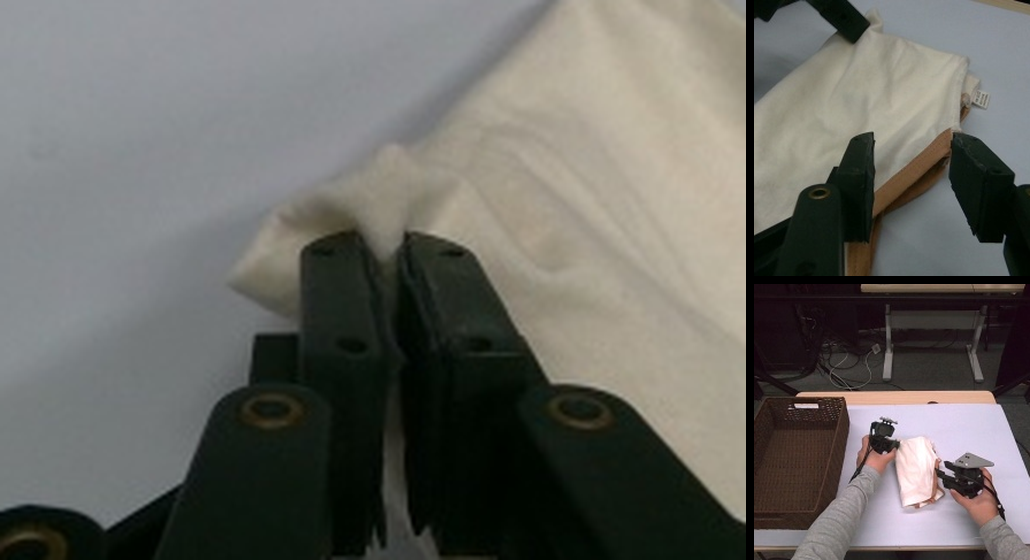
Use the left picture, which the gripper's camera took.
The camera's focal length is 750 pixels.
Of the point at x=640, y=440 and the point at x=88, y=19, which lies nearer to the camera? point at x=640, y=440
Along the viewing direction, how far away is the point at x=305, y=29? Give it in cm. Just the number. 15.6
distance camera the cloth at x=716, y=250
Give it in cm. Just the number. 13.6
